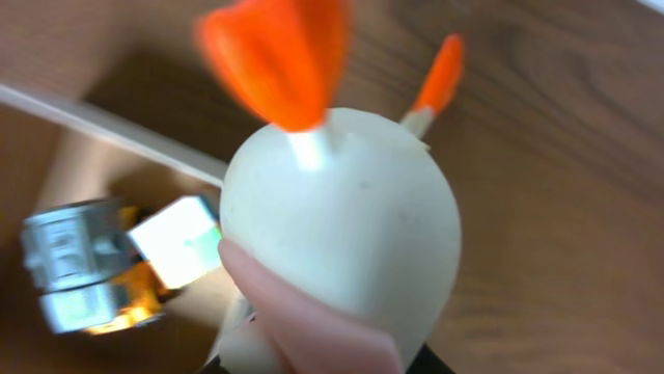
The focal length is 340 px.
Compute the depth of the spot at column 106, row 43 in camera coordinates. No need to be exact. 27 centimetres
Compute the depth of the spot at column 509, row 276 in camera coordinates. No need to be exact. 31 centimetres
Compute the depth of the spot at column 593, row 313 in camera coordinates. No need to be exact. 32 centimetres
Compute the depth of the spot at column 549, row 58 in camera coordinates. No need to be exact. 29 centimetres
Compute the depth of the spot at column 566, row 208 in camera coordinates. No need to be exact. 31 centimetres
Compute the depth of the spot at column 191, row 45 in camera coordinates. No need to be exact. 27 centimetres
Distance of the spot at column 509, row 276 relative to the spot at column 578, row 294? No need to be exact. 7 centimetres
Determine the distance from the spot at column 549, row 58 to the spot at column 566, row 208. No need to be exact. 14 centimetres
